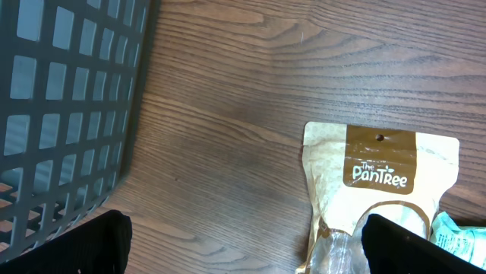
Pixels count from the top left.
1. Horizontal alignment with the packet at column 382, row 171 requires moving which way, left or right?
Right
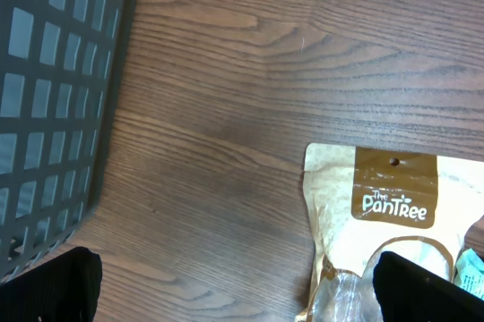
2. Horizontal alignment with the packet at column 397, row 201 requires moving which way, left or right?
Right
